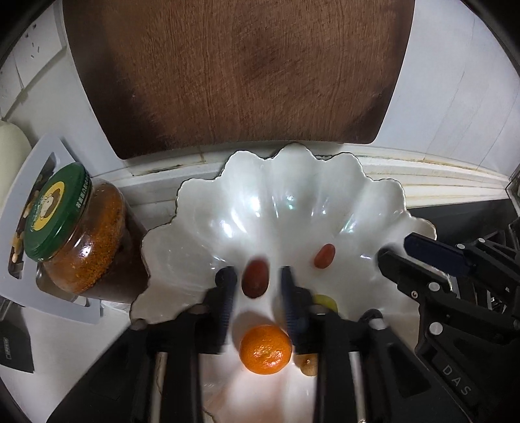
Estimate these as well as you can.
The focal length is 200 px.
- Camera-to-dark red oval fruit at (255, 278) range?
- approx. 115 mm
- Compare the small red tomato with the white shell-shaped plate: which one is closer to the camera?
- the small red tomato
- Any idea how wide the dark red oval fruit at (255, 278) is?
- approx. 17 mm
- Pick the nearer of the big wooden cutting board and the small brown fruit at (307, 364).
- the big wooden cutting board
